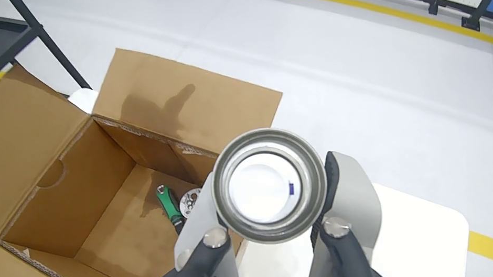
* **the plain brown cardboard box @ x=59, y=184 to the can @ x=268, y=188 straight line (cm):** 47
* **true width of the can @ x=268, y=188 (cm):** 4
* **foreground pick, the plain brown cardboard box @ x=59, y=184 vs the can @ x=268, y=188:** can
